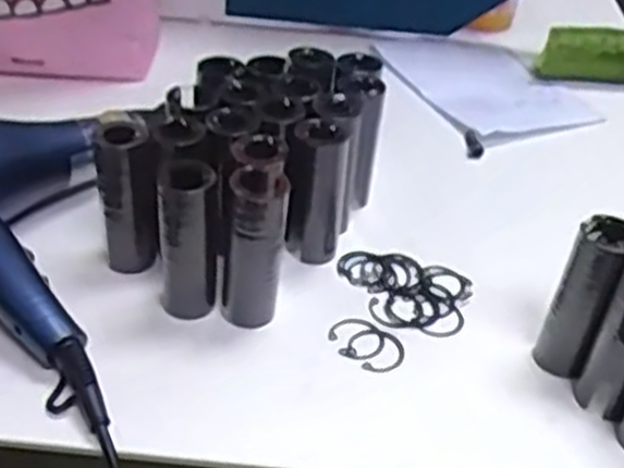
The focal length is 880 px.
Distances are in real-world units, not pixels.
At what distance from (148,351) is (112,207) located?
3.82 inches

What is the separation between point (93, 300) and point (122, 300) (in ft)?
0.062

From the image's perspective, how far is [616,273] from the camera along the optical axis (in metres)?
0.501

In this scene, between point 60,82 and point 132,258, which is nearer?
point 132,258

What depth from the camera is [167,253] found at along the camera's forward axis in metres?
0.538

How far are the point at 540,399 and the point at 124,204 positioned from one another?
28.8 cm

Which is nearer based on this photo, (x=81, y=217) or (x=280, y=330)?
(x=280, y=330)

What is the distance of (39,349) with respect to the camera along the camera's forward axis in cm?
51.7

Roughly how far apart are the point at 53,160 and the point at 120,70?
0.282 meters

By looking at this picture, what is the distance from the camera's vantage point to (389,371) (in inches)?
21.49

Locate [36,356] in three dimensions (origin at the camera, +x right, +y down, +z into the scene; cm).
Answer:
(-16.4, 7.3, 51.8)

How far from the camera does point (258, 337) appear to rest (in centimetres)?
56.6

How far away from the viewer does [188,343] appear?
55.1 cm

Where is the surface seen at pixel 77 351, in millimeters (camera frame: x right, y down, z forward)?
(-137, 68, 509)

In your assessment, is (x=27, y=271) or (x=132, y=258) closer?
(x=27, y=271)

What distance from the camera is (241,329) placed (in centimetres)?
56.9

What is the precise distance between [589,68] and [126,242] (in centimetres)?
50.5

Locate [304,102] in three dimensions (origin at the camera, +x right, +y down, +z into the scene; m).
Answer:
(-0.005, -0.090, 0.602)

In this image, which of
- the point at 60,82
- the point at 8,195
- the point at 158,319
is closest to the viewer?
the point at 158,319

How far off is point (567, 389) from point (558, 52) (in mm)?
414

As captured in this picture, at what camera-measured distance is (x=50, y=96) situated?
0.832 m

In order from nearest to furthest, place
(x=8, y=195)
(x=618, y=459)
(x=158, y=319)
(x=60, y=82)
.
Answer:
(x=618, y=459) < (x=158, y=319) < (x=8, y=195) < (x=60, y=82)

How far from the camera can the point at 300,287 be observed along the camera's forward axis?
608 millimetres
